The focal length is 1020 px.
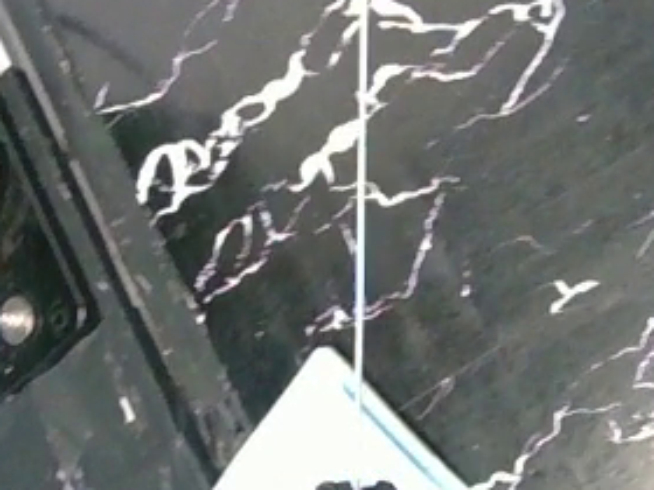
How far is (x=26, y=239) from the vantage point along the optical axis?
445 mm

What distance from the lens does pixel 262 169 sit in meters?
0.385

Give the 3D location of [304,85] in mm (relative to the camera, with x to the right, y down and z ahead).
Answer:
(-8, -57, 377)

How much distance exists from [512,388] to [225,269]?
4.93 inches

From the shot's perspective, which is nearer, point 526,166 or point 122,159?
point 526,166

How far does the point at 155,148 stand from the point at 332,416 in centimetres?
13.6

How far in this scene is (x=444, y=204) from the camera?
0.342 metres

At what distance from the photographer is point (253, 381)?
38.1 centimetres

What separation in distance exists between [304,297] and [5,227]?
0.160 metres

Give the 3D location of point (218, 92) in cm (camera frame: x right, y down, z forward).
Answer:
(-4.1, -5.7, 40.0)

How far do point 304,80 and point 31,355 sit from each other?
0.173 metres

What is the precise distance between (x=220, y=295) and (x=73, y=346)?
85mm

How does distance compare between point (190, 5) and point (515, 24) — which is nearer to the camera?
point (515, 24)

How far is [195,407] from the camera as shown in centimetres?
40.0

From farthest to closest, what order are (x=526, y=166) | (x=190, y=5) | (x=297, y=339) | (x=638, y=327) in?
(x=190, y=5), (x=297, y=339), (x=526, y=166), (x=638, y=327)

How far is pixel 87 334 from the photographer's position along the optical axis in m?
0.432

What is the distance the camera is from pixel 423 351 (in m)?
0.342

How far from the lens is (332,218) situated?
36.6 centimetres

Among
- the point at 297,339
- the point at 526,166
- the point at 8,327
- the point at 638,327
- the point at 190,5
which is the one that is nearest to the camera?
the point at 638,327

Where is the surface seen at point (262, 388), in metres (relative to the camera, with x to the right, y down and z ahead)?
(-0.024, 0.054, 0.378)

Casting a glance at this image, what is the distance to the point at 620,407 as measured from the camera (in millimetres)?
303

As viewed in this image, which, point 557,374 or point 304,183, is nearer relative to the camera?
point 557,374
